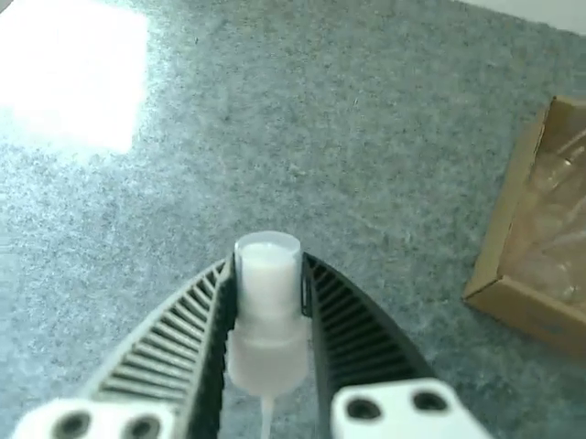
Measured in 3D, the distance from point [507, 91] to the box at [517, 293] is 23.2 centimeters.
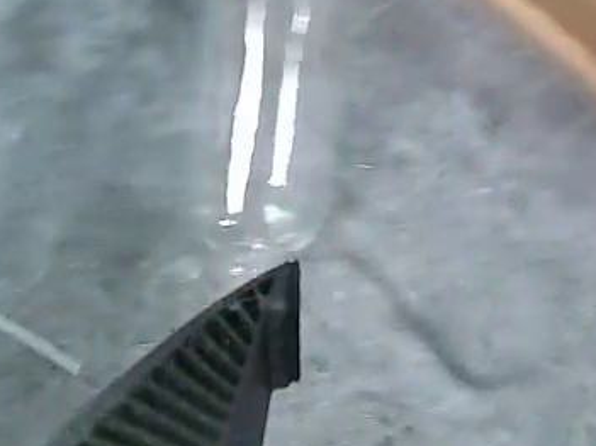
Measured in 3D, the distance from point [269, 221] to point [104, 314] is 6.5 centimeters.
